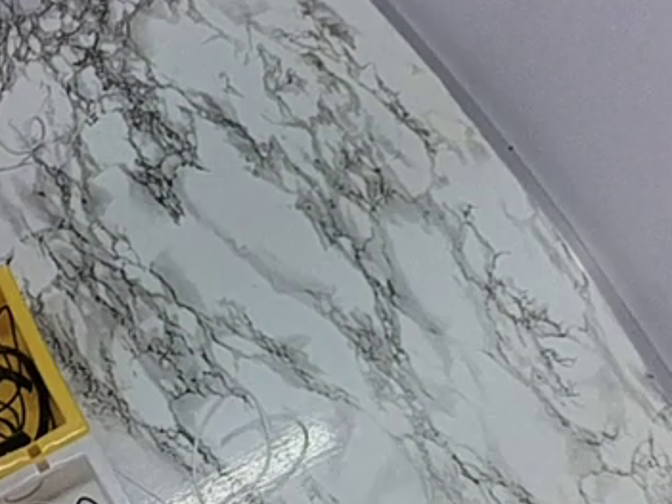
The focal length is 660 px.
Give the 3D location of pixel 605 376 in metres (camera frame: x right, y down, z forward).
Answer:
(0.244, 0.112, 0.556)

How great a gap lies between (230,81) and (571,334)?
38.7 cm

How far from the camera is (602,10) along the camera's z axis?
0.514m

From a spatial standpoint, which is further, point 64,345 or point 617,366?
point 617,366

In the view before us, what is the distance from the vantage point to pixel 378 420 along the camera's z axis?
1.572 ft

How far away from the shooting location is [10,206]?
47.5cm

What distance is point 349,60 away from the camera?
0.647 m

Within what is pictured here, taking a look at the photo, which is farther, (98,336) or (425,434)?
(425,434)

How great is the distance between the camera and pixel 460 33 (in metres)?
0.663

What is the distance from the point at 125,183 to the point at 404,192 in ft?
0.797

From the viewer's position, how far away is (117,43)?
1.904 ft

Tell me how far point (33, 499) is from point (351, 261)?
0.995ft

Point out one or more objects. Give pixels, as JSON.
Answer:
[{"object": "thin white strand", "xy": [267, 447]}]

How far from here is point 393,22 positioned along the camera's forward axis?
710 mm

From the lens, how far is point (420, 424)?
19.17 inches

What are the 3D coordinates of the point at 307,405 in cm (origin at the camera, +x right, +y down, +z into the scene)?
(-2.0, 11.1, 47.0)

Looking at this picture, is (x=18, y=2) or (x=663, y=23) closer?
(x=663, y=23)

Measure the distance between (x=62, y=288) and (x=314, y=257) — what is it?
7.85 inches
